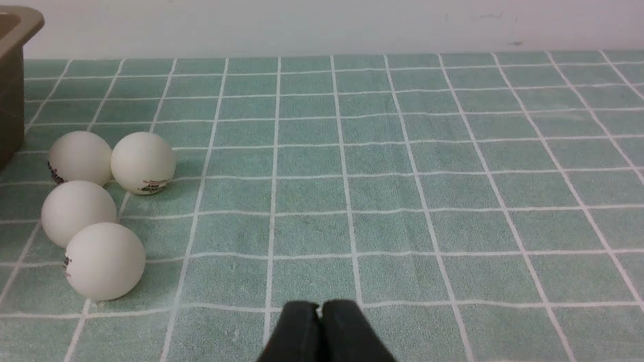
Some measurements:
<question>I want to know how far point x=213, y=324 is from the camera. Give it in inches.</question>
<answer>Point x=213, y=324 sits about 12.7 inches away.</answer>
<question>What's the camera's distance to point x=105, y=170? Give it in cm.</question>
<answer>Depth: 40.8 centimetres.</answer>
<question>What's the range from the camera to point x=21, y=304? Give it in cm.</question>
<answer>33.7 centimetres from the camera.</answer>
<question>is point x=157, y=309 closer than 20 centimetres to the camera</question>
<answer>No</answer>
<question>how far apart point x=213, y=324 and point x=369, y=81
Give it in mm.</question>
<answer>Roughly 294 millimetres in a straight line.</answer>
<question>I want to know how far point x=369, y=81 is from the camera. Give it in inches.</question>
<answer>Point x=369, y=81 sits about 21.6 inches away.</answer>
